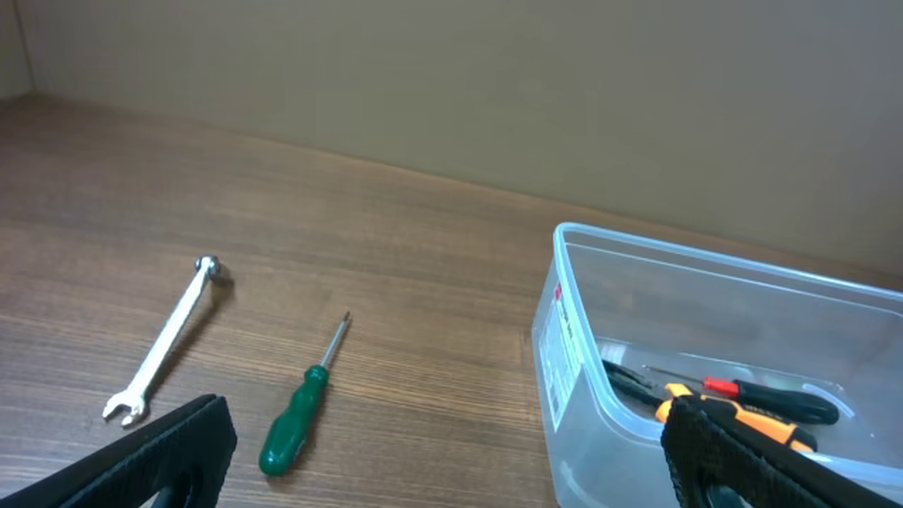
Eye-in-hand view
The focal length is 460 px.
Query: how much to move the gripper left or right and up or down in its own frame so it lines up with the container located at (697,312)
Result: In the tool frame, pointing the fingers straight at the container located at (697,312) calls for a shift of 201 mm right and 134 mm down.
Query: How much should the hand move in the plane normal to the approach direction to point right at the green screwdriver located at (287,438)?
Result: It's 88 mm left and 124 mm down in the gripper's frame.
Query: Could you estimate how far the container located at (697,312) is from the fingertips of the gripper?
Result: About 344 mm straight-line.
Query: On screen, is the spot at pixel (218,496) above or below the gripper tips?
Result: In the photo, the spot at pixel (218,496) is below the gripper tips.
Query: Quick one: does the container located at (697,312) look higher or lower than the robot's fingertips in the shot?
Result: The container located at (697,312) is higher in the shot.
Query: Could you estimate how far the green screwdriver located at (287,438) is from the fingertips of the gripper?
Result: About 185 mm straight-line.
